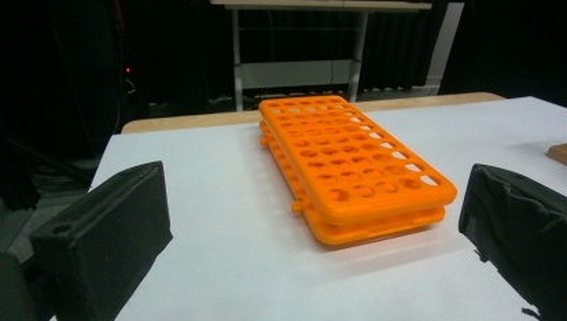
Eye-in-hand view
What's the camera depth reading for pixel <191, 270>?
Close to 229 millimeters.
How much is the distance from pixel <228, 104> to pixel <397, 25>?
They're about 1397 millimeters apart.
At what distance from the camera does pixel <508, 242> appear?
The camera is 70 millimeters from pixel <508, 242>.
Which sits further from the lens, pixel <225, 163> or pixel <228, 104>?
pixel <228, 104>
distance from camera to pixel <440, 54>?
Around 2519 millimeters.
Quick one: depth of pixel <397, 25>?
Depth: 2230 millimeters.
